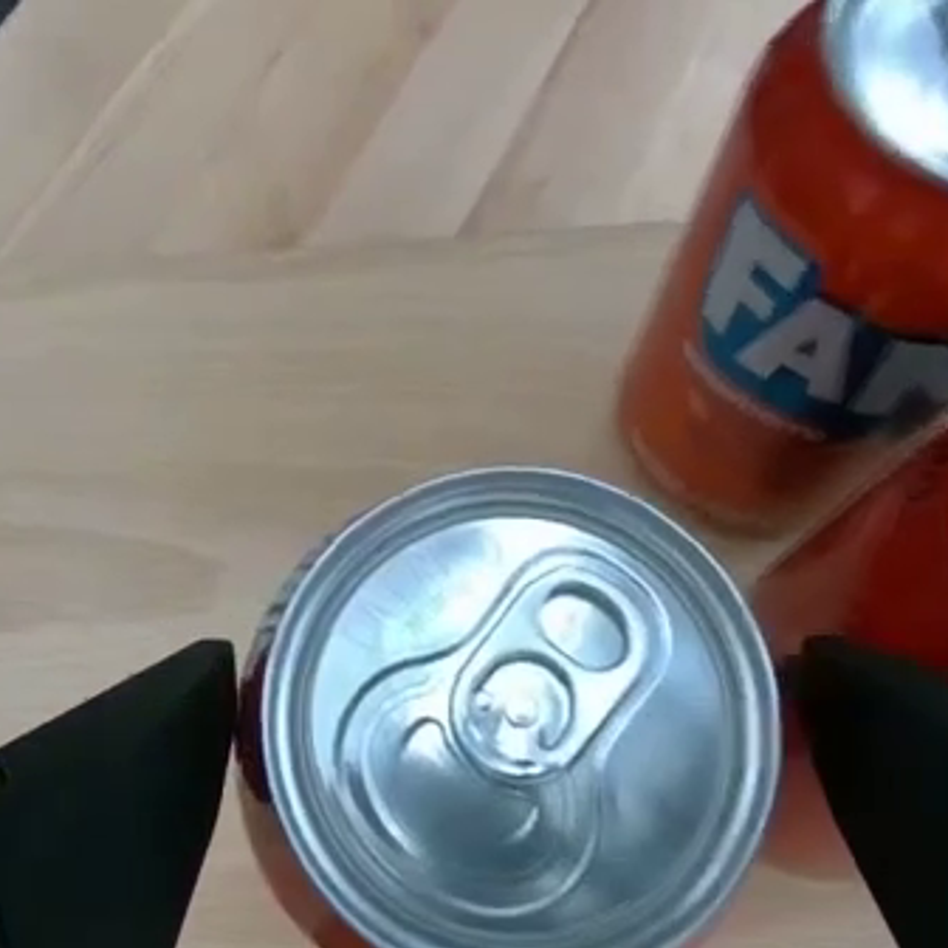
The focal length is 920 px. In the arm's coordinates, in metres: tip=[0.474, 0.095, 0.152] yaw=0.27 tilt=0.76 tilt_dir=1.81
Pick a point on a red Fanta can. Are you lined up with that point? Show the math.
Red Fanta can: pixel (514, 740)
Going straight down, the gripper lands at: (530, 670)
Error right in the image ≈ -0.003 m
Error up in the image ≈ -0.011 m
Image right, in the arm's axes = (cos(yaw), sin(yaw)) = (cos(0.27), sin(0.27)) = (0.964, 0.267)
Image up, in the arm's axes = (-sin(yaw), cos(yaw)) = (-0.267, 0.964)
Move = error right × image right + error up × image up = -0.003 × (0.964, 0.267) + (-0.011) × (-0.267, 0.964) = (0.000, -0.011) m
Goal = tip + move = (0.474, 0.095) + (0.000, -0.011) = (0.474, 0.084) m
Length of the move = √(0.000² + (-0.011)²) = 0.011 m
Lined up (within 0.02 m)? 0.011 < 0.02, so yes
